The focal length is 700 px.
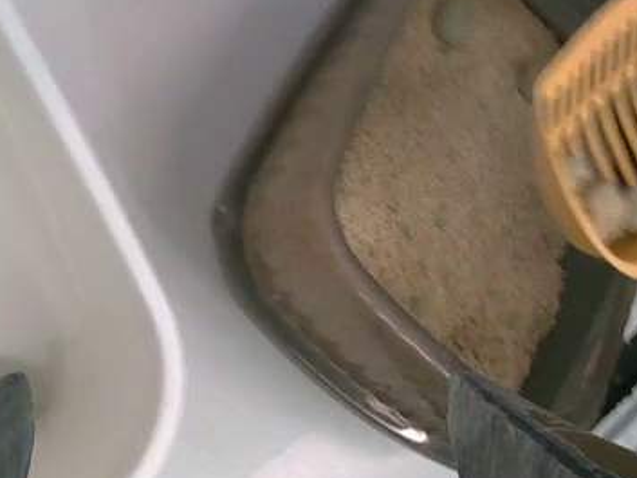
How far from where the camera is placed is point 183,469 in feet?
1.261

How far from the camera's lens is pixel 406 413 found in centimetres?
38.1

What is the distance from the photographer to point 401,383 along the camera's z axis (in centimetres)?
36.2

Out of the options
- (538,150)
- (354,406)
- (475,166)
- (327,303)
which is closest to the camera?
(538,150)

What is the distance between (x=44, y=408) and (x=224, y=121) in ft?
0.652

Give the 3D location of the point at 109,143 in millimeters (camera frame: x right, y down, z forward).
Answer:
(-118, -54, 393)

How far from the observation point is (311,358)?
1.201 ft

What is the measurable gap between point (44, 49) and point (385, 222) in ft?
0.752

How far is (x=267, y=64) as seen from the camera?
0.453 meters

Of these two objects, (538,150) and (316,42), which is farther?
(316,42)

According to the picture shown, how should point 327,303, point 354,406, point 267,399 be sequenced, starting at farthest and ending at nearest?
point 267,399 > point 354,406 > point 327,303

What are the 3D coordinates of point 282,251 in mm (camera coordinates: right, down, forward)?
(-18, 7, 343)

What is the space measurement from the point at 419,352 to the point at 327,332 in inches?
1.84

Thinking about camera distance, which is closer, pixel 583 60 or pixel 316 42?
pixel 583 60

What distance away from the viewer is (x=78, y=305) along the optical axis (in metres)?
0.355

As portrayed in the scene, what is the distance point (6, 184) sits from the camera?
35.0cm

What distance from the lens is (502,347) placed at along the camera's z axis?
1.576 ft

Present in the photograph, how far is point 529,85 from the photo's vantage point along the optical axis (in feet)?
1.764

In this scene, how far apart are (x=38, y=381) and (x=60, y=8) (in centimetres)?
20.7

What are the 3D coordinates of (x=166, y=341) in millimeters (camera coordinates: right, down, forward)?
(-66, 45, 300)

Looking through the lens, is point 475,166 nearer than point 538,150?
No

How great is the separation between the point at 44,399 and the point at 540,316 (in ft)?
1.086

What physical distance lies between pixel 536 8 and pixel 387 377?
275mm
